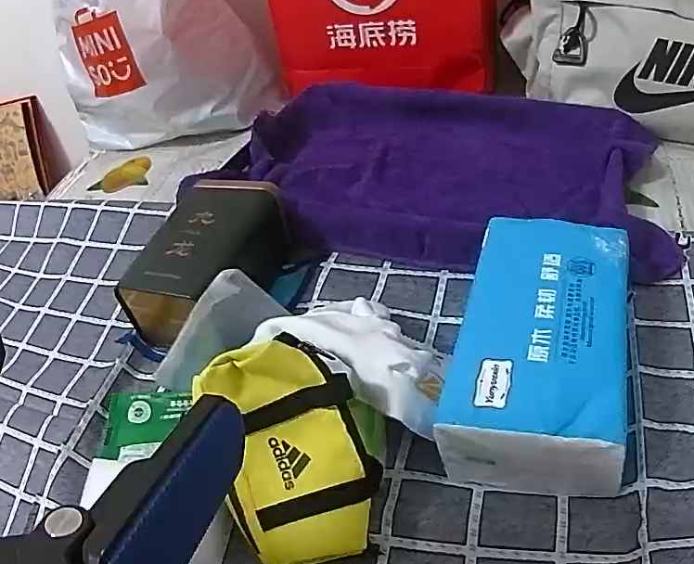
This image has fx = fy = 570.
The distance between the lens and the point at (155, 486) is three inches.
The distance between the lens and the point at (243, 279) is thirteen inches.
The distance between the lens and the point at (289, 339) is eleven inches.
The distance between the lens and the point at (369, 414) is eleven inches.
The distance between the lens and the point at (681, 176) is seventeen inches.
